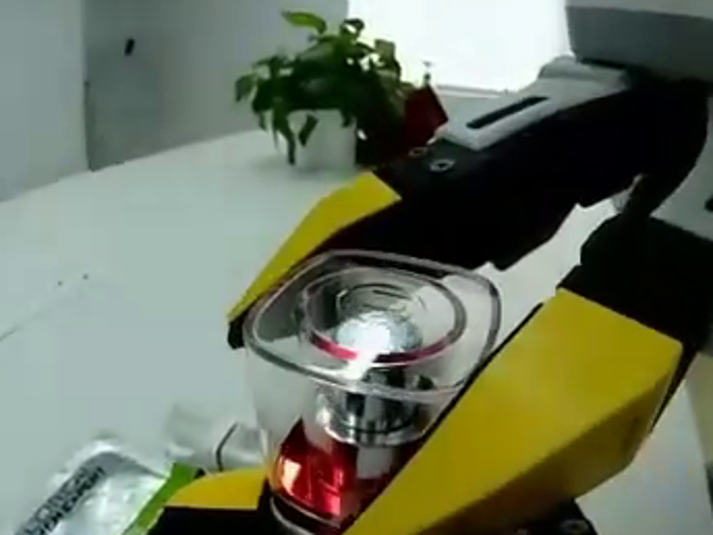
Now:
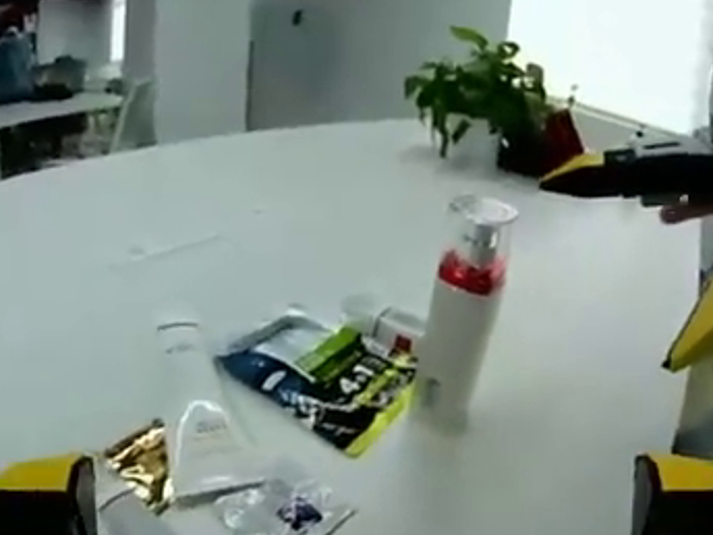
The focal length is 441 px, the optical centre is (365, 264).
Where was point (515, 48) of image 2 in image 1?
[359, 26]
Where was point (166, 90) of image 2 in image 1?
[0, 147]
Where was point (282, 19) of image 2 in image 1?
[115, 51]
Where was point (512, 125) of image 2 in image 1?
[368, 112]
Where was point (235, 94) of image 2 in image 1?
[73, 139]
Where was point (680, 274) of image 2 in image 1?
hidden
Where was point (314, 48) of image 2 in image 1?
[149, 76]
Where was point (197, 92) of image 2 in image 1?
[35, 143]
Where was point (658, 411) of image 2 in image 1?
[671, 458]
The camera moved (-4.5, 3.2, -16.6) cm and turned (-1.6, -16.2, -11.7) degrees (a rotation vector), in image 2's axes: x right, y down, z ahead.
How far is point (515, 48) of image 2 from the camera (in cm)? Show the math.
In image 1: (359, 26)
Lens distortion: too large to triangulate
Depth by eye ≈ 102.6 cm
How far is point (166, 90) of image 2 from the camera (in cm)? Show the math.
In image 1: (0, 147)
Lens distortion: too large to triangulate
Depth by eye ≈ 247.4 cm
